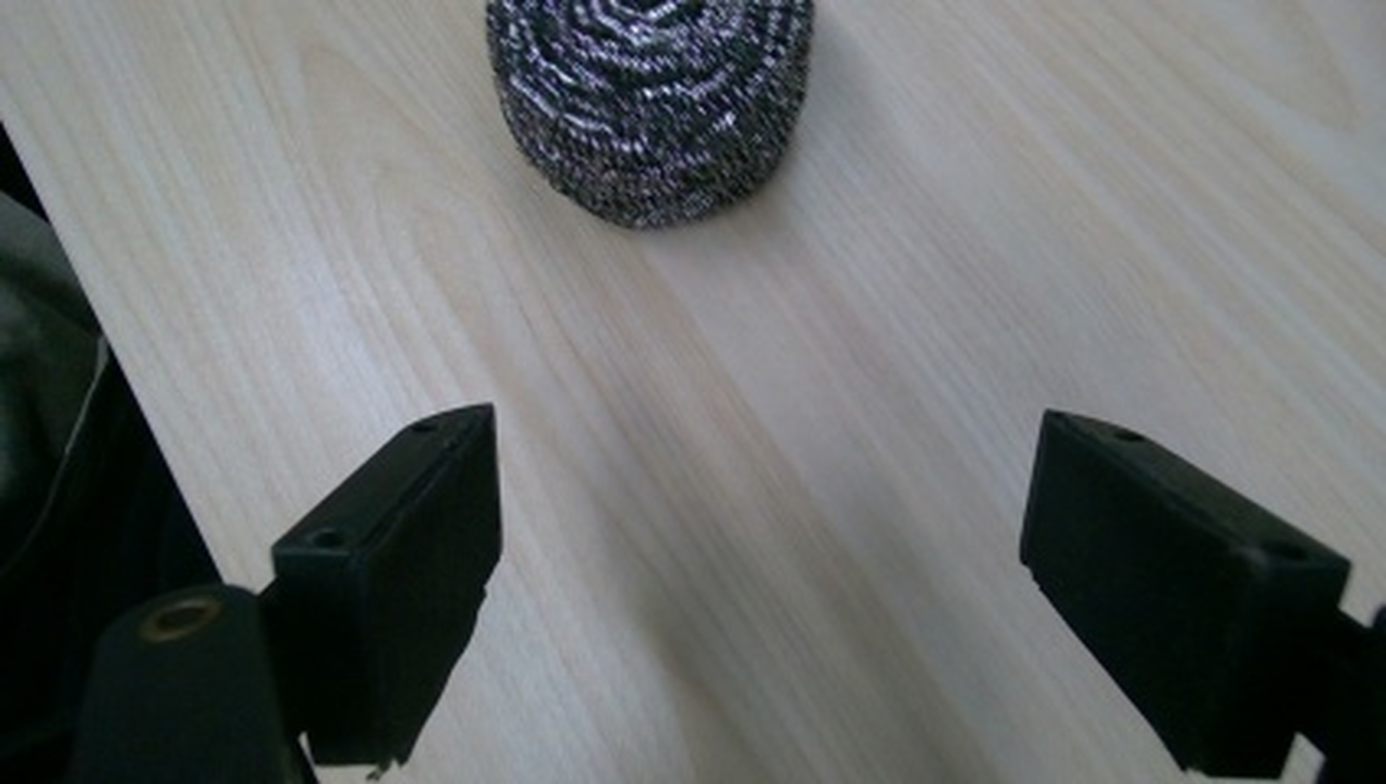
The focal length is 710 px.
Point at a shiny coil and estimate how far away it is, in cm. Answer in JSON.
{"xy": [648, 86], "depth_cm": 11.2}
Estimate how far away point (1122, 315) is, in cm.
13.7
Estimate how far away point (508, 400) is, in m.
0.144
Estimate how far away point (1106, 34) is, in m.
0.147
